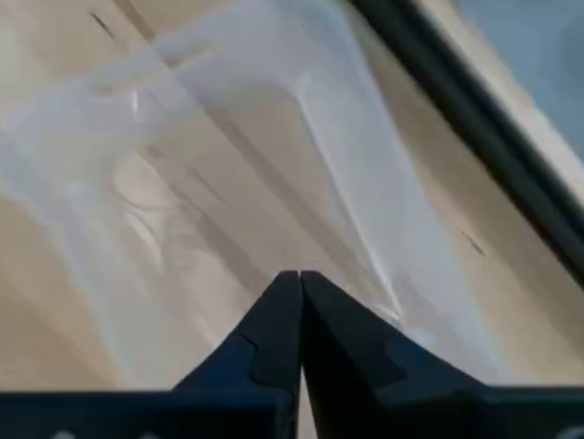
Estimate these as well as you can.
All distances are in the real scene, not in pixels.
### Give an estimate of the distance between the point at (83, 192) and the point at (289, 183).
11 centimeters

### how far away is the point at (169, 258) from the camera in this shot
25 centimeters

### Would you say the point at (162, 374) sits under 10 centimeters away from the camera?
No

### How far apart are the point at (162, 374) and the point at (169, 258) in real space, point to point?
6 centimeters

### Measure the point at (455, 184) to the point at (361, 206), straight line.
5 centimeters

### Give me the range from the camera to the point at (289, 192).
26 centimeters

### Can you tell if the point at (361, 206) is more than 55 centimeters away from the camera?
No

